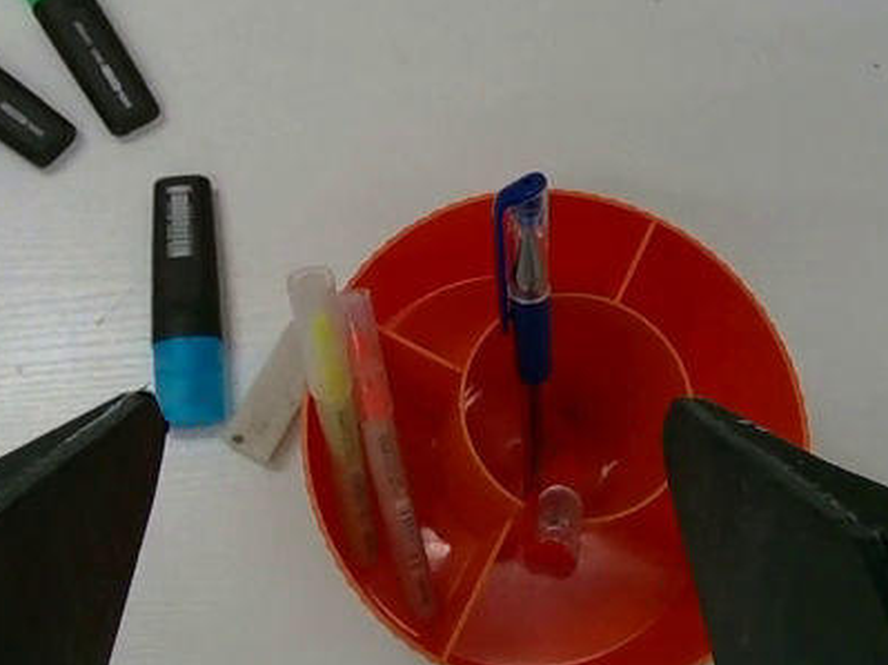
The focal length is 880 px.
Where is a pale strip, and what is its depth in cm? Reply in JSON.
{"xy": [270, 392], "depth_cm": 33.4}
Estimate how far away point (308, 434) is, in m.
0.247
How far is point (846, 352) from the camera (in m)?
0.362
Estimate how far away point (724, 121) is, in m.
0.397
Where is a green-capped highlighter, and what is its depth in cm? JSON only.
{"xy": [83, 32], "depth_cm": 37.9}
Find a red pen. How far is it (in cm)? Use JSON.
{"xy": [388, 485], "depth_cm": 26.4}
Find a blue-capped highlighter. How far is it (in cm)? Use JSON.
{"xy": [188, 330], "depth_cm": 33.6}
